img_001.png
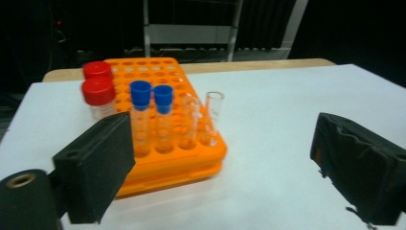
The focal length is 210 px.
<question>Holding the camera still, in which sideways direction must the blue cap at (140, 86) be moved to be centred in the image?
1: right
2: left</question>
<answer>1</answer>
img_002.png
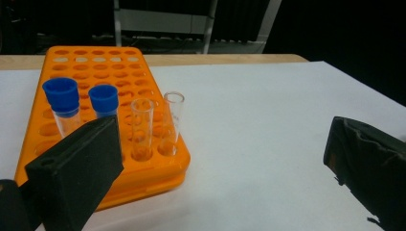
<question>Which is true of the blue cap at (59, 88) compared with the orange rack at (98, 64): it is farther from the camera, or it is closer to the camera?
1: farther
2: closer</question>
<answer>2</answer>
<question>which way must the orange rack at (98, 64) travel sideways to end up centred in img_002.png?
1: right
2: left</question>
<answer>1</answer>
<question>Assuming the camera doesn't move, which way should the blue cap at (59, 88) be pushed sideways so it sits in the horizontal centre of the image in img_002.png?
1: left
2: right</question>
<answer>2</answer>
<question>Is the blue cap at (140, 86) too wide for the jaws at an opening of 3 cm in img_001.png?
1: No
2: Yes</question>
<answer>1</answer>
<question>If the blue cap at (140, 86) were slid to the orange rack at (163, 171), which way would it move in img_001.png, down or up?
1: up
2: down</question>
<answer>2</answer>
